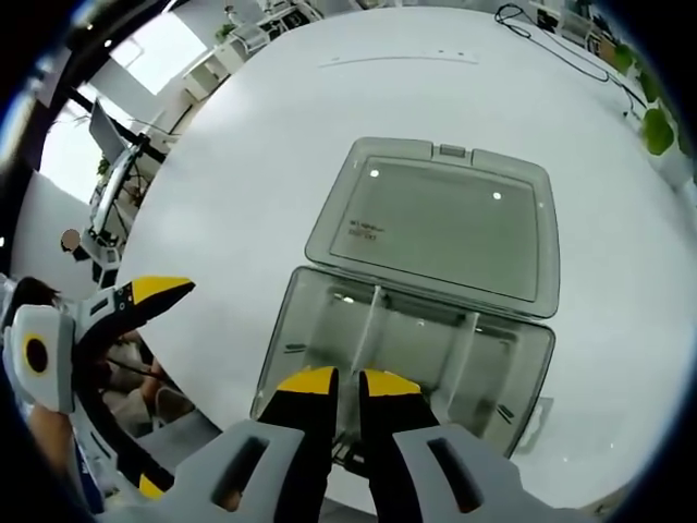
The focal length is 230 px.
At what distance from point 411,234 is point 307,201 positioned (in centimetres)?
11.2

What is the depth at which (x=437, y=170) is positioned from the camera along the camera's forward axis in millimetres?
153

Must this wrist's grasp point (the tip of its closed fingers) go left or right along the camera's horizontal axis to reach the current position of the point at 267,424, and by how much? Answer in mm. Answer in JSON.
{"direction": "left", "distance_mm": 28}

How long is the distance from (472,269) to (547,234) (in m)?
0.062

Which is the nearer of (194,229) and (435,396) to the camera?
(435,396)

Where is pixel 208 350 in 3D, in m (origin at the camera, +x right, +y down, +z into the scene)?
(-0.151, 0.090, 0.203)

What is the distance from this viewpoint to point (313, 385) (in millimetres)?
85

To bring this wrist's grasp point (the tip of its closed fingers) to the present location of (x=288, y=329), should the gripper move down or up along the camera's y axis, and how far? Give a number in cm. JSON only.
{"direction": "up", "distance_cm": 2.2}

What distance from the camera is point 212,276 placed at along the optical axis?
227 millimetres

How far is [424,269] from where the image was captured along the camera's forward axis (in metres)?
0.132

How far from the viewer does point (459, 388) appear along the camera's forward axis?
127 mm

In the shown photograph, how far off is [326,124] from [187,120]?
4381 mm

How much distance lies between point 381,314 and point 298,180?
0.157 meters

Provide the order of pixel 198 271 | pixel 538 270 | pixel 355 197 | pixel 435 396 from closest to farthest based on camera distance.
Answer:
pixel 538 270 < pixel 435 396 < pixel 355 197 < pixel 198 271

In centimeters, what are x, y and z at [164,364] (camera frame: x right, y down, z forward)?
(-26.1, 13.8, 22.6)

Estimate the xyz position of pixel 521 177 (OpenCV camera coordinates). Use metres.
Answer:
(0.127, -0.067, 0.127)

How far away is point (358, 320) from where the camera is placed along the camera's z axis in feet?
0.533

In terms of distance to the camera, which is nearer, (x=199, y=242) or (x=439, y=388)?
(x=439, y=388)

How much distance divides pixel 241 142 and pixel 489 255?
1.179 feet

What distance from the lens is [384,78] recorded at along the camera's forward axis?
0.239 m

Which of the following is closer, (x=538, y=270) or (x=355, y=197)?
(x=538, y=270)

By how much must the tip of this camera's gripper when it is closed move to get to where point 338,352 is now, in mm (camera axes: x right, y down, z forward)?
(-12, 1, 35)

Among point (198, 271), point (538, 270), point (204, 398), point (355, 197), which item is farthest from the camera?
point (198, 271)

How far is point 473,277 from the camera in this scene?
12.2 cm

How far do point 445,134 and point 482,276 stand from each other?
150 millimetres

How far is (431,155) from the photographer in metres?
0.154

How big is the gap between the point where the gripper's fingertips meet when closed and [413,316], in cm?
5.4
